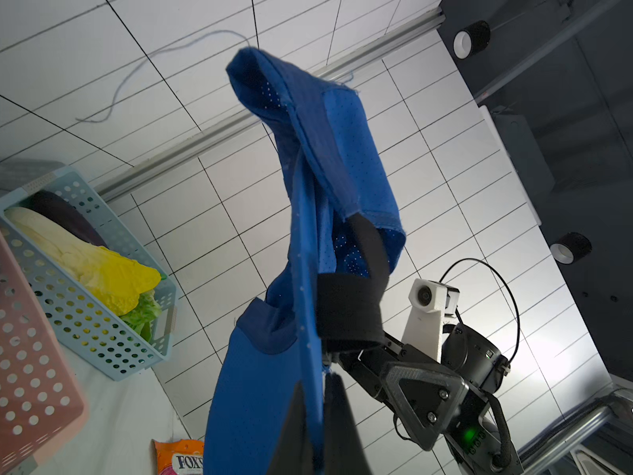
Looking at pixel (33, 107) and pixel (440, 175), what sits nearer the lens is pixel (33, 107).
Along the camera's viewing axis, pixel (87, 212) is 0.443 meters out.
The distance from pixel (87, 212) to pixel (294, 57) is 0.459 meters.
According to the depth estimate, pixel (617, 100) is 1.746 meters from the camera.
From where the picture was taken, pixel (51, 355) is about 0.251 meters away.
